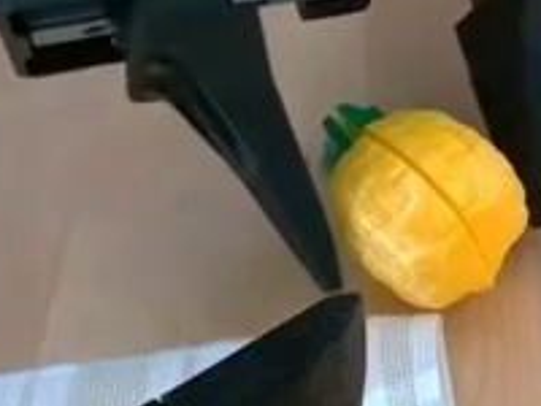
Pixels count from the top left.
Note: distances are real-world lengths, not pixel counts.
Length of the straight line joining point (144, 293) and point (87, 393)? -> approx. 38 millimeters
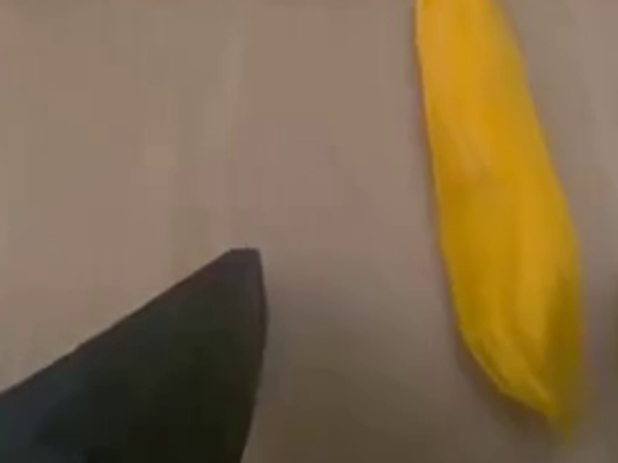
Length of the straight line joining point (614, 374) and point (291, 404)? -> approx. 44 millimeters
